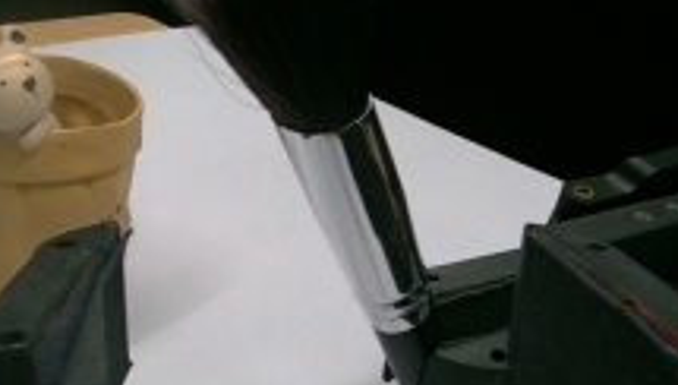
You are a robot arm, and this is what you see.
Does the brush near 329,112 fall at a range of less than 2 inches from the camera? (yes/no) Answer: No
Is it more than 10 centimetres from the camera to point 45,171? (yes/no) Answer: Yes
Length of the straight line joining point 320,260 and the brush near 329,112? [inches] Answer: Roughly 10.2 inches.
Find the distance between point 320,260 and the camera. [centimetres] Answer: Close to 33.9 centimetres.
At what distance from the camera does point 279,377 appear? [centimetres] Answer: 26.0 centimetres, roughly.
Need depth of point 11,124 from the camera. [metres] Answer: Looks like 0.202 metres.
